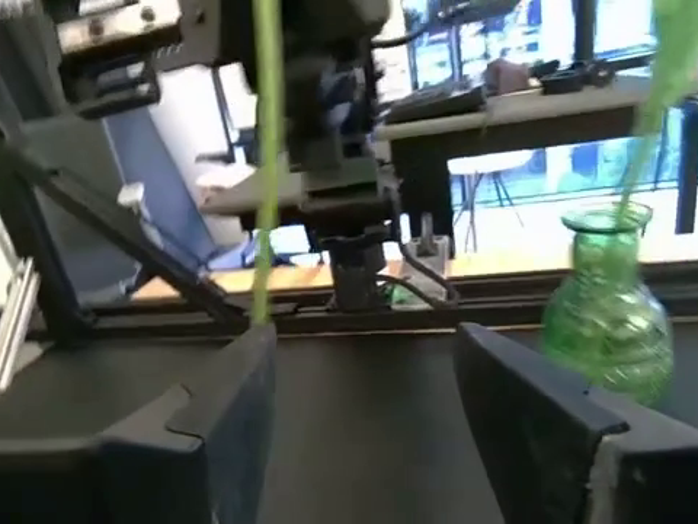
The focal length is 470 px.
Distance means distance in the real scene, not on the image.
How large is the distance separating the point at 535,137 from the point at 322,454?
57.5 centimetres

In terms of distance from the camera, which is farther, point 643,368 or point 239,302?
point 239,302

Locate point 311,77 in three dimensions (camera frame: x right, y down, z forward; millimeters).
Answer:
(-16, -80, 204)

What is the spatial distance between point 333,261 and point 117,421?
0.233 meters

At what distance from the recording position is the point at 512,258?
1.773 feet

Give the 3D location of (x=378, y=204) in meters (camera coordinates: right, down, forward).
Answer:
(0.025, -0.049, 0.404)

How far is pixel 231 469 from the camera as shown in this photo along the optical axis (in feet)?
0.225

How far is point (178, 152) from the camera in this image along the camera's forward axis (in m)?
3.162

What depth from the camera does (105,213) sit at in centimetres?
48.8

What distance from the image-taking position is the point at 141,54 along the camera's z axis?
0.178m

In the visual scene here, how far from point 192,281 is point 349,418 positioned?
23.6 cm

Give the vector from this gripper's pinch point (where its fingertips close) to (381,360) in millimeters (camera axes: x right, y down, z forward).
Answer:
(22, 67, 304)

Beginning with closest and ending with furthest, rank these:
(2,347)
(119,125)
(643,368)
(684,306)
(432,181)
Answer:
(643,368), (684,306), (2,347), (432,181), (119,125)

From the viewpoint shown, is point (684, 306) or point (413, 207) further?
point (413, 207)

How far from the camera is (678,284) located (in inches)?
16.95

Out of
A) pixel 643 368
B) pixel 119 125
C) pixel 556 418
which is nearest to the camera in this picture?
pixel 556 418

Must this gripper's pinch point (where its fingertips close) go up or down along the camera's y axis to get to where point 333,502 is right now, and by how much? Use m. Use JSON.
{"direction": "down", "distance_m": 0.125}

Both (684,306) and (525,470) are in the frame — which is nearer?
(525,470)

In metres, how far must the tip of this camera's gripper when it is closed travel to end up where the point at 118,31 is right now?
0.150

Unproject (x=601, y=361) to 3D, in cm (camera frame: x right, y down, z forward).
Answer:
(14.6, 5.8, 27.8)

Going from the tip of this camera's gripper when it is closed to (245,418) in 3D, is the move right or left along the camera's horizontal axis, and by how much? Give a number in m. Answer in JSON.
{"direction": "left", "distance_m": 0.023}

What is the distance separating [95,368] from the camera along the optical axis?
48.0 cm

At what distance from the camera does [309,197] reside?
16.03 inches

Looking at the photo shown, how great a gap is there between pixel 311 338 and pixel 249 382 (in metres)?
0.397

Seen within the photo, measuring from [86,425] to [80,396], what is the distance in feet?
0.179

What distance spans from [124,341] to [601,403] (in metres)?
0.552

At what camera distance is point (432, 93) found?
0.757 metres
